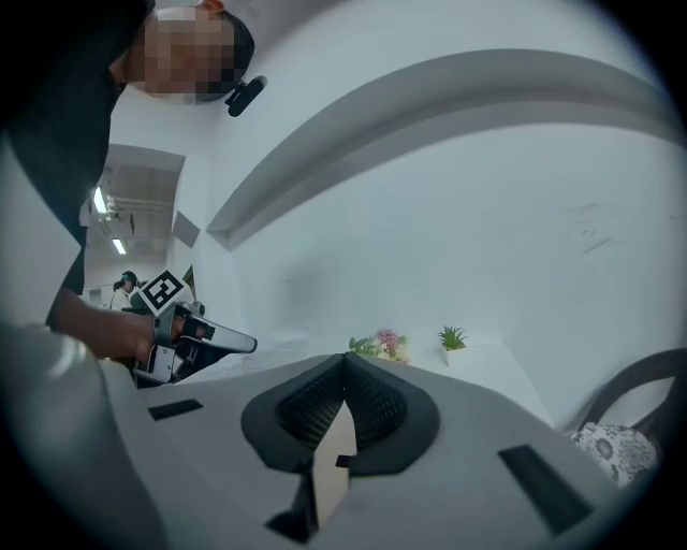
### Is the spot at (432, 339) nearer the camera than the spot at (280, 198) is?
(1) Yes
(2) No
1

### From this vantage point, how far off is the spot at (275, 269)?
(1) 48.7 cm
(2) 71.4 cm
2

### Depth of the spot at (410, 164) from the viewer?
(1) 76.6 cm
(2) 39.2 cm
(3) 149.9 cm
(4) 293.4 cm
2

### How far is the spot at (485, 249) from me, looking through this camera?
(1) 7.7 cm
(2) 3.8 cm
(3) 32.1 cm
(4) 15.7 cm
3

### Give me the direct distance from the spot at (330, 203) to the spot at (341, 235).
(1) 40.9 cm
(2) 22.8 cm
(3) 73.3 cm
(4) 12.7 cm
4

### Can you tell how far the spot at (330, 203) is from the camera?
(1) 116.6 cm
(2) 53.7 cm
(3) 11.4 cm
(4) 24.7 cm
2

